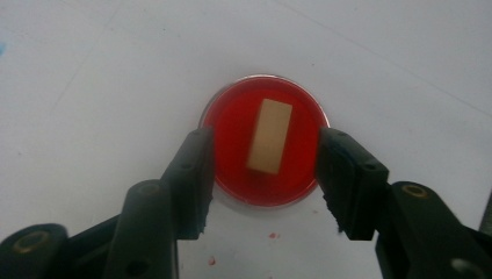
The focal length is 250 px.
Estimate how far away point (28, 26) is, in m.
0.155
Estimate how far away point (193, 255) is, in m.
0.149
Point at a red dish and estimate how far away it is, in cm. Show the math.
Pixel: (231, 142)
Opposite edges: (248, 204), (273, 76)
Size in the image = √((273 − 248)² + (204 − 76)²) = 130 px
Actual size ≈ 7.6 cm
Depth = focal length × actual size ÷ size in the image = 250 × 7.6 ÷ 130 = 14.6 cm
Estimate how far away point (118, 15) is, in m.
0.161
